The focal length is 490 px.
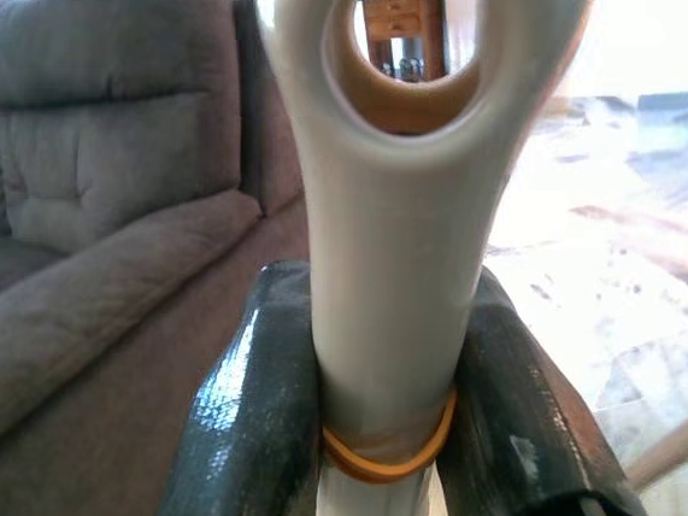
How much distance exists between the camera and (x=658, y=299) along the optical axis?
1.211m

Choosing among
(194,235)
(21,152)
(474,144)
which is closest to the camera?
(474,144)

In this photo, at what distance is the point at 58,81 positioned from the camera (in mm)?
894

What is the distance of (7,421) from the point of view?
0.530m

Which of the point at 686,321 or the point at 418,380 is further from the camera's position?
the point at 686,321

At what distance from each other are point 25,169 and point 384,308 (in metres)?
1.232

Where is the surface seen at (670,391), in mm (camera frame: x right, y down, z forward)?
(647, 264, 985)

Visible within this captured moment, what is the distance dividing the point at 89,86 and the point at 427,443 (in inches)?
38.49

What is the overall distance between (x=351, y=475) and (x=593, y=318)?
1.285 meters

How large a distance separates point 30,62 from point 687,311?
150.3 cm

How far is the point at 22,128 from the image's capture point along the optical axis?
1.039 meters

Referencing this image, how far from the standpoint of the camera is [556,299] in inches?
50.49

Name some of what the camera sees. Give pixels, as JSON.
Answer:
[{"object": "rubber band", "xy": [388, 469]}]

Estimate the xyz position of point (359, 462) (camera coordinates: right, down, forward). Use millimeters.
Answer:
(2, 29, 69)

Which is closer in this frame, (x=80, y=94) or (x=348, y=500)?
(x=348, y=500)

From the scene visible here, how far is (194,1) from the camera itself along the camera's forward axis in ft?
2.571

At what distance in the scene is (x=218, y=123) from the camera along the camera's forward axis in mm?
824

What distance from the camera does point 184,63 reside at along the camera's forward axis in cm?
79.5
